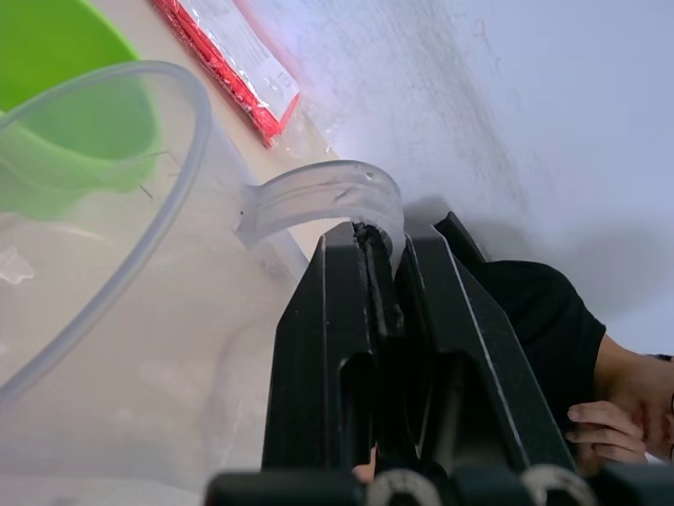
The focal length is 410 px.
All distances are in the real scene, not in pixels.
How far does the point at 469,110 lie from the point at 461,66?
0.245 ft

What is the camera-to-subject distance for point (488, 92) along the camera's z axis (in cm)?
67.0

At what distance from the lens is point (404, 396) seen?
2.59 inches

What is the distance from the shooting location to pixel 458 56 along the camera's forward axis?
25.07 inches

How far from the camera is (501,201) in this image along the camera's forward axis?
80.8 centimetres

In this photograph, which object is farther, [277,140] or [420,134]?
[420,134]

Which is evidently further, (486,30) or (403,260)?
(486,30)

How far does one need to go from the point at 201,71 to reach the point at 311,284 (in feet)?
1.39

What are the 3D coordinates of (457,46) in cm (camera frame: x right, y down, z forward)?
(18.5, -31.2, 62.8)

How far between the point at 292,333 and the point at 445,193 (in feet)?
2.57

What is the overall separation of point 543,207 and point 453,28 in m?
0.39

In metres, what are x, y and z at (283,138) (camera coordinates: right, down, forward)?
(-0.066, -0.139, 0.514)

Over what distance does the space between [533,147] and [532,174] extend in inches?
2.27

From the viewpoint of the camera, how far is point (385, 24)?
61.0 centimetres

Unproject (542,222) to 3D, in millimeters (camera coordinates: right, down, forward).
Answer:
(417, -55, 830)

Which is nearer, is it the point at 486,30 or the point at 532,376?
the point at 532,376

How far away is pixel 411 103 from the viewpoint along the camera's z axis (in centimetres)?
68.9

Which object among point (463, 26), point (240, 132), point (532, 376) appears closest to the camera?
point (532, 376)

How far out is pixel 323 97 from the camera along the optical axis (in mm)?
677

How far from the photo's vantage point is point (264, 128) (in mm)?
469

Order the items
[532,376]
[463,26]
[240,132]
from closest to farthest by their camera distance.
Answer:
[532,376] → [240,132] → [463,26]

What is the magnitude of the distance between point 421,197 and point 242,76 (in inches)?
17.78

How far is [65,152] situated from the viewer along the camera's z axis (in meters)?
0.13
